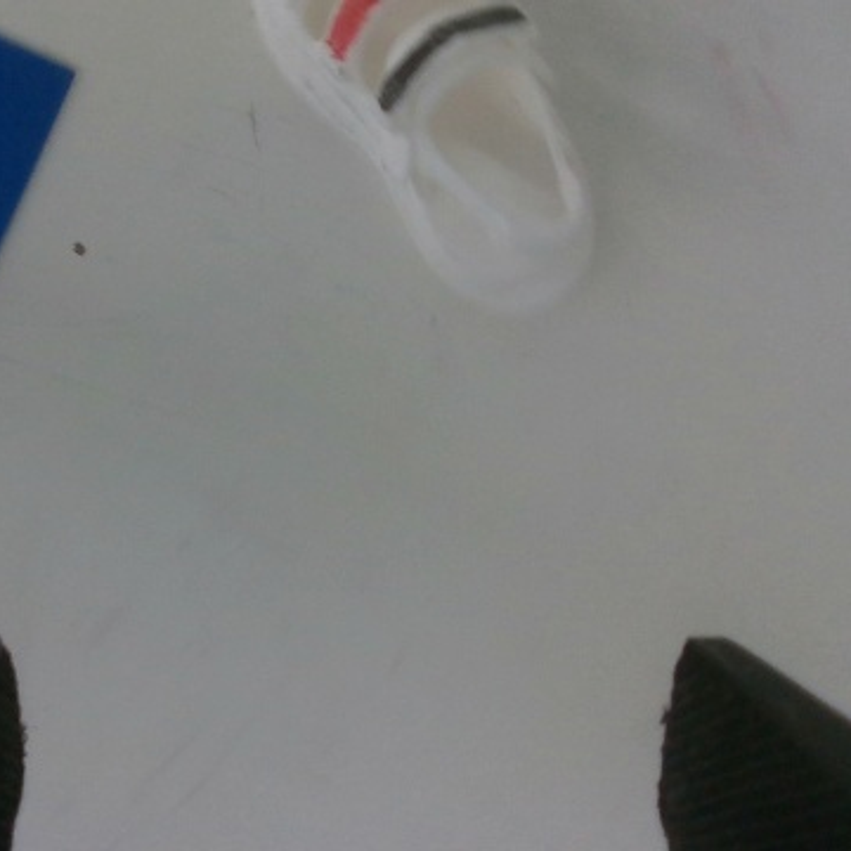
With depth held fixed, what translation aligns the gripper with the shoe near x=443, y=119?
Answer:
Depth aside, aligning with the shoe near x=443, y=119 needs a move of 0.036 meters right and 0.046 meters up.
